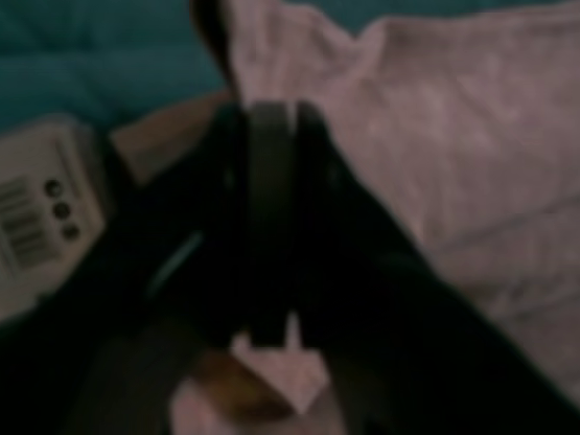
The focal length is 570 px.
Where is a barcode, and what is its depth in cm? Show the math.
Pixel: (17, 210)
Edge pixels: (5, 182), (38, 265)
Span in pixels = √((38 − 5)² + (265 − 182)²) = 89 px
True span ≈ 2.4 cm
Distance = focal length × true span ÷ span in pixels = 570 × 2.4 ÷ 89 = 15.4 cm
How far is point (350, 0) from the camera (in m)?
0.172
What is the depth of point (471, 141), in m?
0.165
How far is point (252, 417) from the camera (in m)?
0.178
